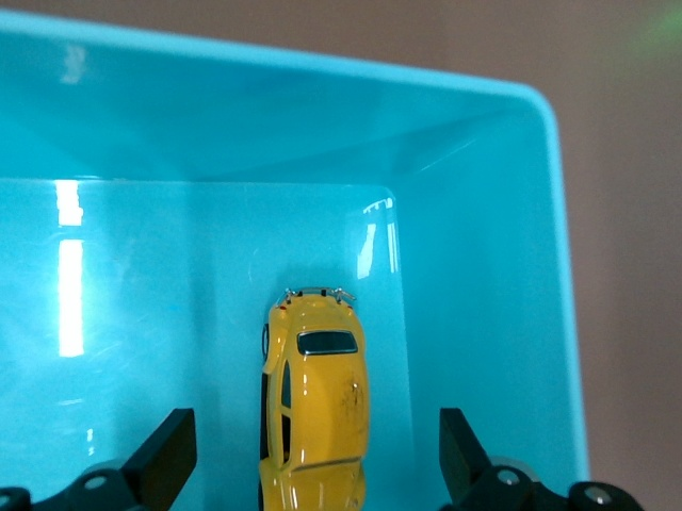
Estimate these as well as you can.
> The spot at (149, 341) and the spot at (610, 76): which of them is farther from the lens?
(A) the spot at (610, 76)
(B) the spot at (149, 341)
A
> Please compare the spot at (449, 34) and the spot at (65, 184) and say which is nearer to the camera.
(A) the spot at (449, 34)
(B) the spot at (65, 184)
B
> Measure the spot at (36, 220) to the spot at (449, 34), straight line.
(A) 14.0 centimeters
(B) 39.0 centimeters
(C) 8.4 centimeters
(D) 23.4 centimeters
D
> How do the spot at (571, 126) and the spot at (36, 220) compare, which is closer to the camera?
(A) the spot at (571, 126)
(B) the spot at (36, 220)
B
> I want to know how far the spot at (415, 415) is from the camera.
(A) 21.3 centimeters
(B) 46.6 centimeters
A
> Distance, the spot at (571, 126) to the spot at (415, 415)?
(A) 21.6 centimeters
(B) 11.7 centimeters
A
